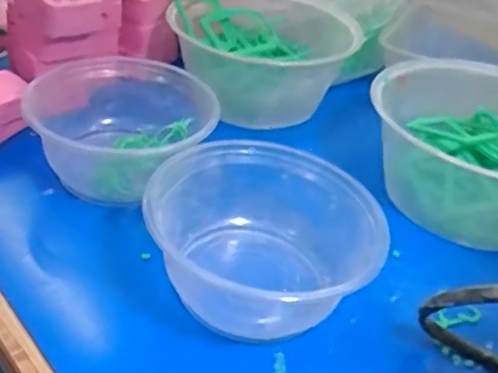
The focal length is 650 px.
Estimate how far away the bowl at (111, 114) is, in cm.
47.5
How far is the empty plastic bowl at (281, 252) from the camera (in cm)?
39.1
